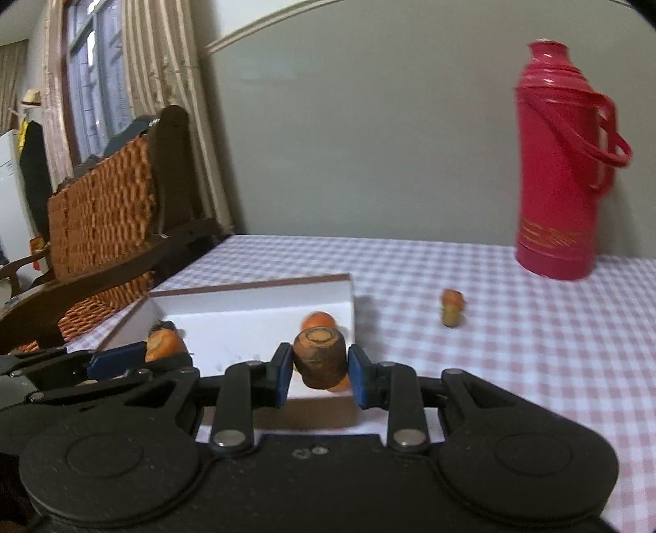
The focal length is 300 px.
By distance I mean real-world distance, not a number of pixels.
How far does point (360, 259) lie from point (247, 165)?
0.423 m

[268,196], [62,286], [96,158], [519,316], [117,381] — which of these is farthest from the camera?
[96,158]

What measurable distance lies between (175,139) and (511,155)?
2.570ft

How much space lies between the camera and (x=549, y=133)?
29.3cm

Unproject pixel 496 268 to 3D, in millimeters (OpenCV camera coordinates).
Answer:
(287, -14, 436)

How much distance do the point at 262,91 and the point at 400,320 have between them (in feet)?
2.014

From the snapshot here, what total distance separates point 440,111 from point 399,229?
0.866 ft

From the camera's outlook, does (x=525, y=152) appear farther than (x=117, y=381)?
Yes

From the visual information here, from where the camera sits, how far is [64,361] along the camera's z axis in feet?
0.475

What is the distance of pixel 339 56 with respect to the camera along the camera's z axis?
0.511m

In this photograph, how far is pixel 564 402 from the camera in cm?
19.5

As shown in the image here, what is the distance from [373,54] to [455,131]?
225mm

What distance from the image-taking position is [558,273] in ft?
1.189

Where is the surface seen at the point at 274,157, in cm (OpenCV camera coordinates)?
(-11.2, -29.2, 70.0)

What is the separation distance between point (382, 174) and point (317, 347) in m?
0.535

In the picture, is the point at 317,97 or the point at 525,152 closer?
the point at 525,152

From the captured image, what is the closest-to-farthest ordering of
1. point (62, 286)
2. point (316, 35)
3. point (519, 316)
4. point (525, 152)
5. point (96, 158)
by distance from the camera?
point (519, 316)
point (525, 152)
point (62, 286)
point (316, 35)
point (96, 158)

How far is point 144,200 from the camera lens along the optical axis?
0.691 m

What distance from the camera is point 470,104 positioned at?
442 millimetres

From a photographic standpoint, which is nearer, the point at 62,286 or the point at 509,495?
the point at 509,495

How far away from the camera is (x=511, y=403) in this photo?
6.4 cm

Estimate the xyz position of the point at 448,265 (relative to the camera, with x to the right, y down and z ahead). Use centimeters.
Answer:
(21.3, -2.0, 47.4)

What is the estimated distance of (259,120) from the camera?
0.673m
